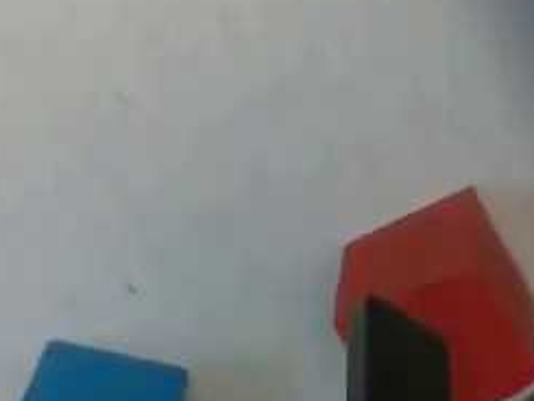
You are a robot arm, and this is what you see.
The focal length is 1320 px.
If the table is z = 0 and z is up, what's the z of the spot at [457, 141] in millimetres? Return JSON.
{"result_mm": 0}
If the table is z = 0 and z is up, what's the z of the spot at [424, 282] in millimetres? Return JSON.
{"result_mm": 49}
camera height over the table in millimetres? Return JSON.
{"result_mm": 383}
